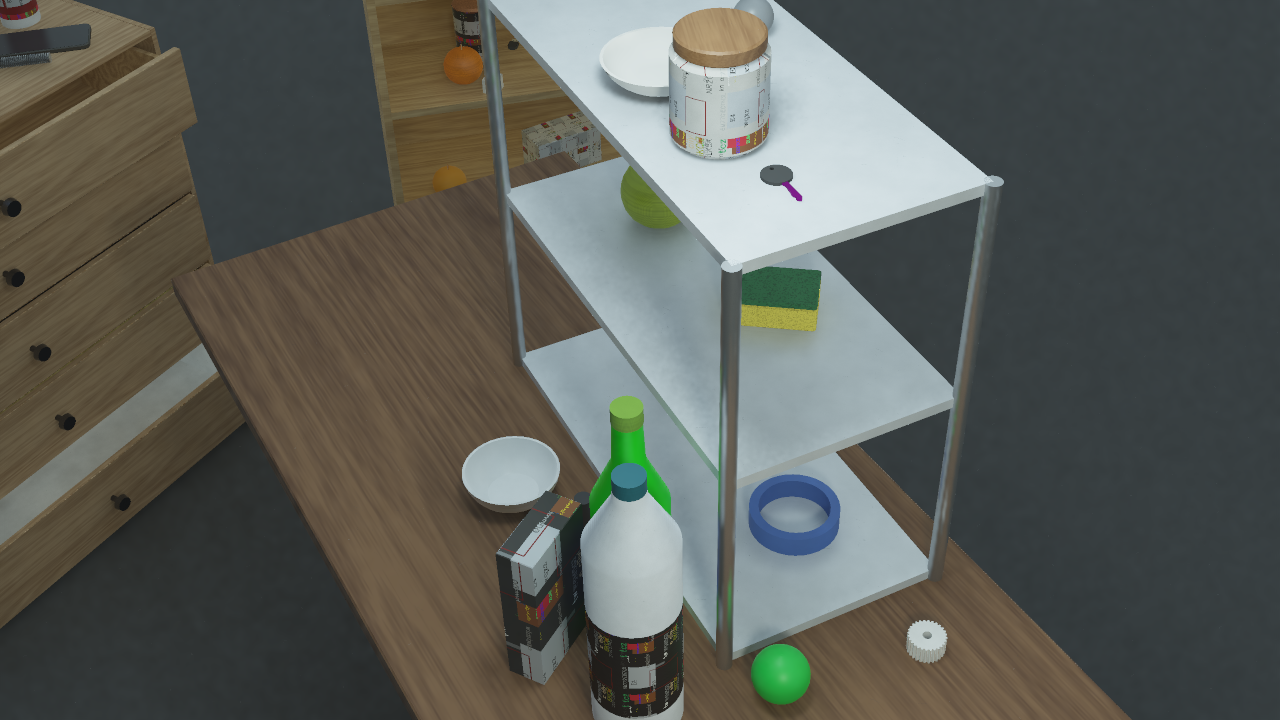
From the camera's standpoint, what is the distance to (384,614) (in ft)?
5.159

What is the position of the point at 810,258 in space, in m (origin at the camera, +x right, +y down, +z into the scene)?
(0.177, -0.105, 1.599)

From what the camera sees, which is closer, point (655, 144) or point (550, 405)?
point (655, 144)

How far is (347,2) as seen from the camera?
3.954 meters

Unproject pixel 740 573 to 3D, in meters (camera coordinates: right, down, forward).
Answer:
(0.104, 0.220, 1.588)

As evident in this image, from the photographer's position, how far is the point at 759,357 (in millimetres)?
1481

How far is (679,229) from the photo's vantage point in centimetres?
164.4

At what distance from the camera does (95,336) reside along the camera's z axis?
8.047ft

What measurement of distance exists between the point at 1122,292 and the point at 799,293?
65.43 inches

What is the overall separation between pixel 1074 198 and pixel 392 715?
5.927 feet

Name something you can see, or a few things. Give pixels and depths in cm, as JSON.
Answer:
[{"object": "gear", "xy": [926, 641], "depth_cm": 150.5}, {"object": "bottle", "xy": [633, 603], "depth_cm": 131.4}]

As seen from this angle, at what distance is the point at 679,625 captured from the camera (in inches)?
54.09

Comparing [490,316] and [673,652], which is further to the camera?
[490,316]

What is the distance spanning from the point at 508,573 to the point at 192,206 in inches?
53.73

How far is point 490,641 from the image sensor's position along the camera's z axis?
154.3 cm

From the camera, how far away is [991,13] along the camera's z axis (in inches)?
150.78

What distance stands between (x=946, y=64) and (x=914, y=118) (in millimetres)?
2390

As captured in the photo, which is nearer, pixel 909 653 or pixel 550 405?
pixel 909 653
